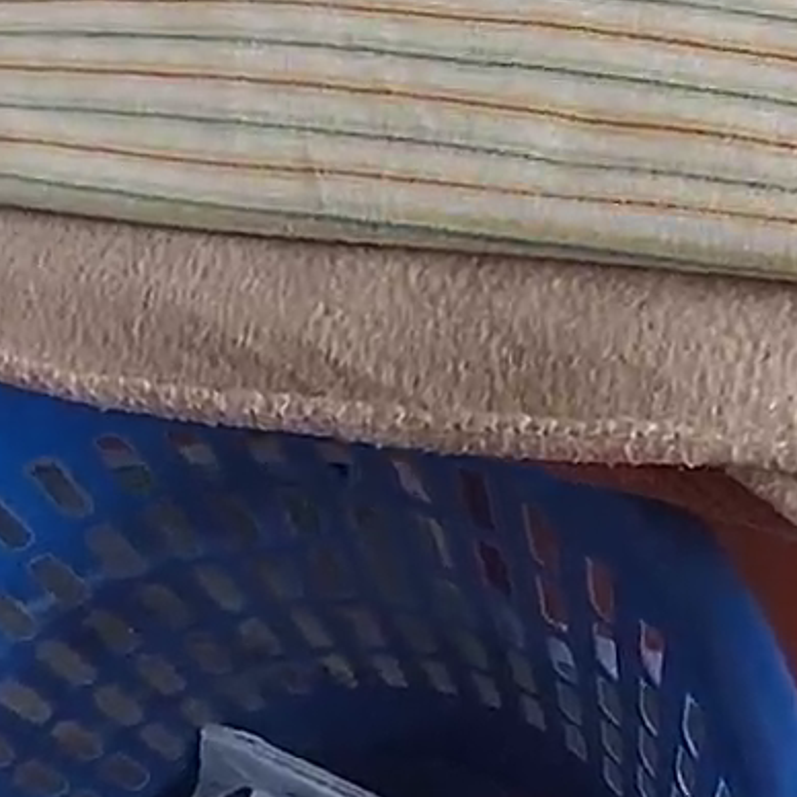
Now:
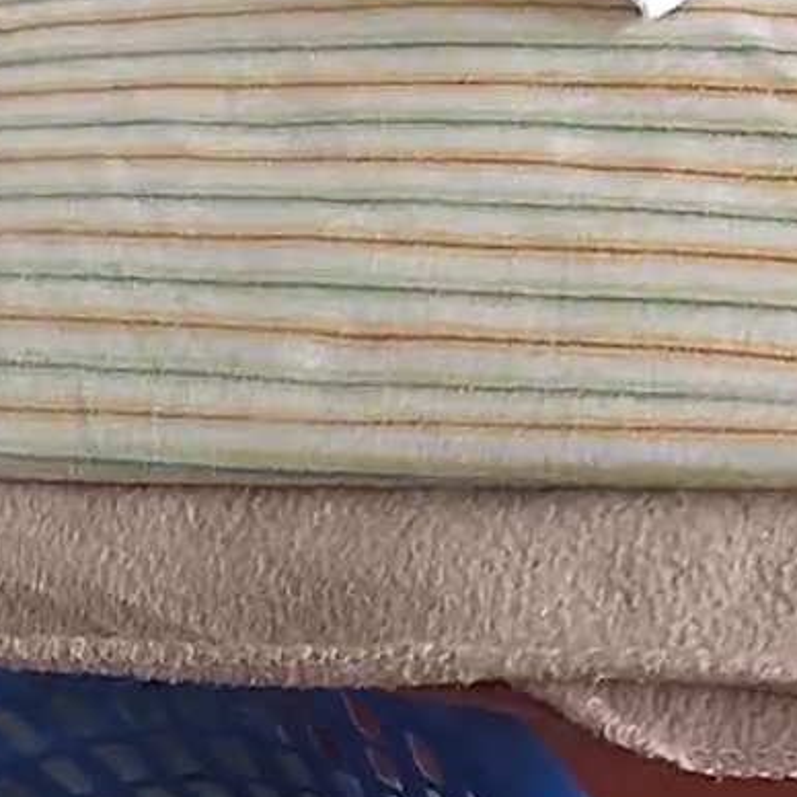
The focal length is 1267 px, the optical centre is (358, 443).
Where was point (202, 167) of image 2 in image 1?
out of view
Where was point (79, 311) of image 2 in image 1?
[309, 77]
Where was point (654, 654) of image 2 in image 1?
out of view
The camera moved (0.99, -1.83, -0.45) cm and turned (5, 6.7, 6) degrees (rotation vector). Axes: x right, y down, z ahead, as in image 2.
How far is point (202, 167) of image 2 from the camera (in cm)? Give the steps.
In image 1: out of view, so can't triangulate
Depth by eye ≈ 22.3 cm
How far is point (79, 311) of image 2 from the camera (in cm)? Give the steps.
In image 1: (309, 77)
Lens distortion: too large to triangulate
Depth by eye ≈ 21.1 cm
